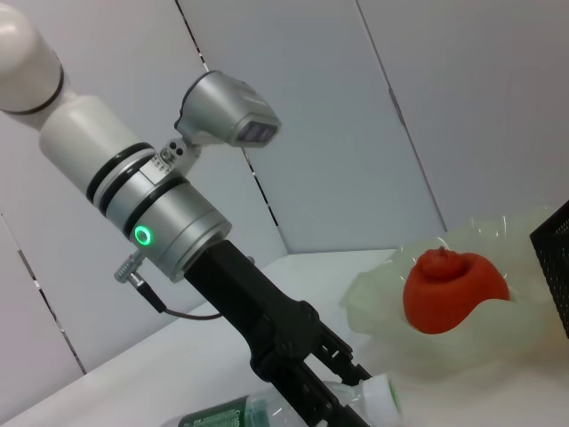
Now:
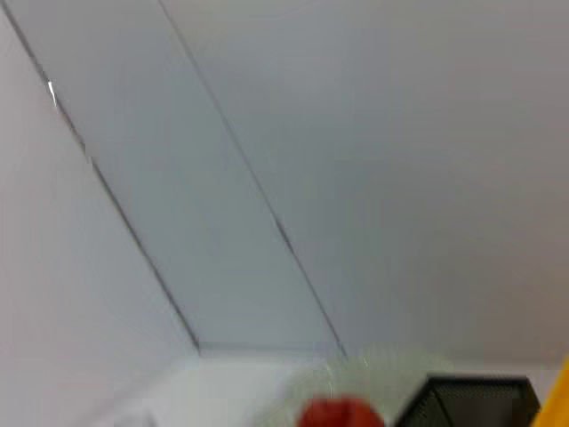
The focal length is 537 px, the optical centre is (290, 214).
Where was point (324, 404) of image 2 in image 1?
[441, 252]
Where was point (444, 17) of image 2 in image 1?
out of view
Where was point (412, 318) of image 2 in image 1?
[538, 190]
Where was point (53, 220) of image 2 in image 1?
[162, 105]
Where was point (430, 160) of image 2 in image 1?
out of view
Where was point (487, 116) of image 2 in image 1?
out of view
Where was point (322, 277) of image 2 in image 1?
[436, 152]
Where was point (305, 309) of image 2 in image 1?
[412, 193]
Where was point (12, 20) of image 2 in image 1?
out of view
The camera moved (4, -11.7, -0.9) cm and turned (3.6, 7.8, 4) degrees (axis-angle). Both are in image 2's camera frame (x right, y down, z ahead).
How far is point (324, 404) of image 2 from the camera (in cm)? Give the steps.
Match in image 1: (441, 252)
Lens distortion: small
Without the rotation = (441, 252) rotated by (-3.6, -7.8, -4) degrees = (369, 277)
Disparity in y = 277 - 404 = -127 px
Pixels from centre = 277 - 214 = 63 px
Depth = (focal length * move down - pixels from centre * move ahead) / disparity = (537 * (-11.7) - 63 * (-0.9)) / (-127) = (-6282.9 - (-56.7)) / (-127) = -6226.2 / (-127) = 49.0 cm
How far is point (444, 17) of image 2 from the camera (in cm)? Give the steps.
Match in image 1: out of view, so can't triangulate
Estimated depth ≈ 41.5 cm
